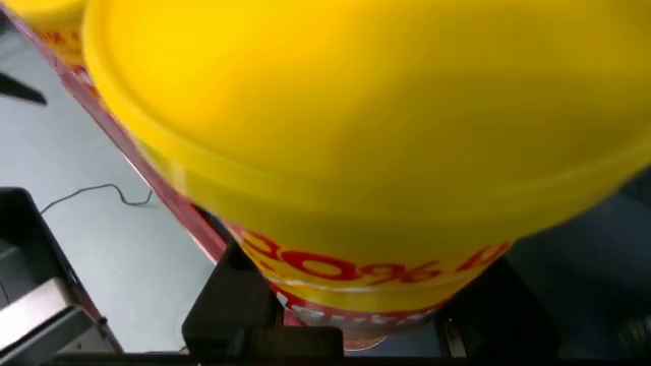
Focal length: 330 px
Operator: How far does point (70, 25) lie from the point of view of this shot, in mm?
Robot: It's roughly 178 mm from the lens.
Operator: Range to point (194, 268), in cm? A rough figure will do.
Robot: Looks like 127 cm.
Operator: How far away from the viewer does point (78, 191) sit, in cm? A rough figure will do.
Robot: It's roughly 150 cm from the lens.
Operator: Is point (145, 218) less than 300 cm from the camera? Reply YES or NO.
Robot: YES.
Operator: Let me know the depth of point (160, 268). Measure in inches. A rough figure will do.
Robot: Maybe 51 in.
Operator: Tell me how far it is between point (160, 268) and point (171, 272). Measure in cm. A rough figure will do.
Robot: Approximately 5 cm.
